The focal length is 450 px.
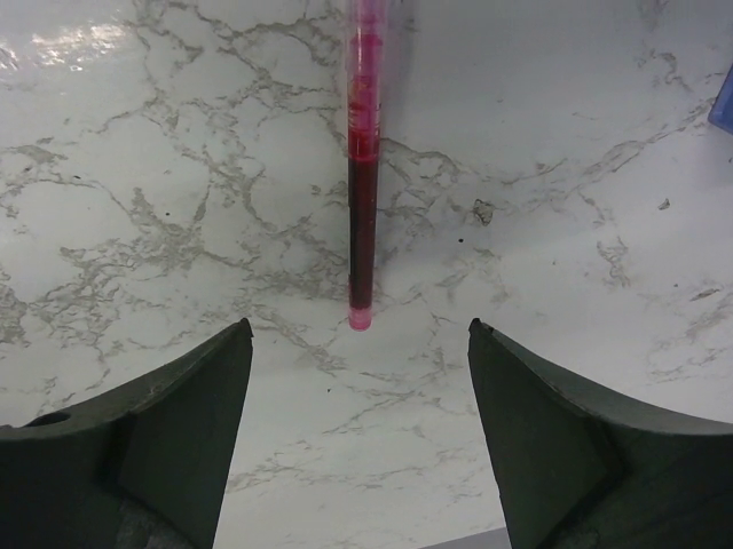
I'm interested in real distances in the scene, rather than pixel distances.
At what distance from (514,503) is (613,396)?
3.7cm

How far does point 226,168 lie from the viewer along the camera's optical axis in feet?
0.457

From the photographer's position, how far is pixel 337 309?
0.616 feet

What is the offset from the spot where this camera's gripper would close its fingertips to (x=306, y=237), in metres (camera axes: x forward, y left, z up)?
(0.013, 0.019, 0.034)

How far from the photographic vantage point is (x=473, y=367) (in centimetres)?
14.4

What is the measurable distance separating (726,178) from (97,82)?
0.753ft

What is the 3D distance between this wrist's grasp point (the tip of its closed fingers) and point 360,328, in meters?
0.037

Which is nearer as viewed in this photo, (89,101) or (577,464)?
(577,464)

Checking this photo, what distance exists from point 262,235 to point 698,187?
17.6cm

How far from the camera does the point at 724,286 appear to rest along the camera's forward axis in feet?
0.758

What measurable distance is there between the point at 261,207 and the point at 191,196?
2.2cm

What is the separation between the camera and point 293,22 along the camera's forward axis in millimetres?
117

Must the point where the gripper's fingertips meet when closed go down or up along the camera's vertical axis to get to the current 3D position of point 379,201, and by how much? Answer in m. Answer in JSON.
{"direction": "up", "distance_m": 0.047}

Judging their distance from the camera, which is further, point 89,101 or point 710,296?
point 710,296

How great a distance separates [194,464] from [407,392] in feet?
0.494

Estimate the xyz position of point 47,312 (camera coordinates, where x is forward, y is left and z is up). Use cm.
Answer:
(16.1, 11.5, -1.4)

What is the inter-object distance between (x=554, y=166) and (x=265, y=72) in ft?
0.347

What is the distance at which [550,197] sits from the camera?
0.171 meters

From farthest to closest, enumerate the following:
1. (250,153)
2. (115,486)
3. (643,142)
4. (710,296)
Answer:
(710,296)
(643,142)
(250,153)
(115,486)

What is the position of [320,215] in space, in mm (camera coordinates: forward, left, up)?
(157, 16, 21)

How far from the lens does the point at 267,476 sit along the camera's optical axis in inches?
10.47

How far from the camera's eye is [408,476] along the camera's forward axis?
11.89 inches

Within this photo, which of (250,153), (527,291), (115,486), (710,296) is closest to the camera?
(115,486)

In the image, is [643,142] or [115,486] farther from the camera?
[643,142]

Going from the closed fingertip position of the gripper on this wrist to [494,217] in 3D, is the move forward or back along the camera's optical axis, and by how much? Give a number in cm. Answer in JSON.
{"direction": "forward", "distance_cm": 2.3}

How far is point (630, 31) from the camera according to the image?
0.136 metres

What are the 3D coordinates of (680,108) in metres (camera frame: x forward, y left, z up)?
(0.156, -0.112, 0.059)
